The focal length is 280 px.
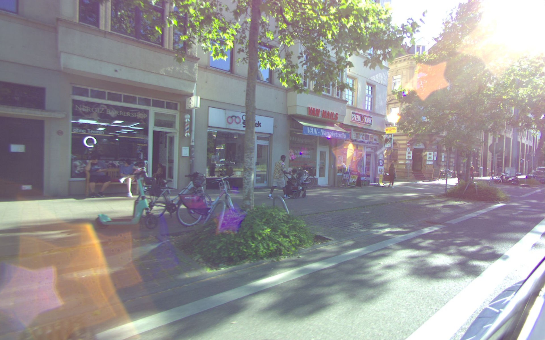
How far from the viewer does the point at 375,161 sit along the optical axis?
66.4 feet

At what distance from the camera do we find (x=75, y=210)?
6.84m

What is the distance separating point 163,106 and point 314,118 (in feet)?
26.9

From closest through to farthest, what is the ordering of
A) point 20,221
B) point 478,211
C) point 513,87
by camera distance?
point 20,221 → point 478,211 → point 513,87

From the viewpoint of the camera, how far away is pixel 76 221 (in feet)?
19.6

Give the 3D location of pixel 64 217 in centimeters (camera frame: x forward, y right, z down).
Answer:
(621, -450, 108)

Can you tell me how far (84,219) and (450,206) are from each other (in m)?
12.1

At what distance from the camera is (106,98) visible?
30.9ft

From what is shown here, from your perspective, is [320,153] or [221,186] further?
[320,153]

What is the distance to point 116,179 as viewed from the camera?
924 centimetres

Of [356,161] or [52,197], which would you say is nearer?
[52,197]

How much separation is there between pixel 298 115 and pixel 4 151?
1158 cm

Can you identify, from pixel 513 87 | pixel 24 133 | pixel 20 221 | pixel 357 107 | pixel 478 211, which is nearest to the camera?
pixel 20 221

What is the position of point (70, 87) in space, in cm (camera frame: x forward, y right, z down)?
(880, -619, -240)

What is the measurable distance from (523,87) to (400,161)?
18155 mm

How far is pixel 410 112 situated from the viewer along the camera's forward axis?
633 inches

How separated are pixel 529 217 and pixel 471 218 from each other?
2.20 metres

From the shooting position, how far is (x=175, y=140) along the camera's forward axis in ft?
36.3

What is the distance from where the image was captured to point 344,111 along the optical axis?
1625 centimetres

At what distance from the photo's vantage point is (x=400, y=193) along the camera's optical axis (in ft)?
47.9

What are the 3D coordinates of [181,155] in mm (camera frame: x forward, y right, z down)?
(10914, -3376, -414)

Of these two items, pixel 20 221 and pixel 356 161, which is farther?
pixel 356 161

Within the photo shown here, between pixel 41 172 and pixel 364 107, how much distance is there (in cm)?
1705
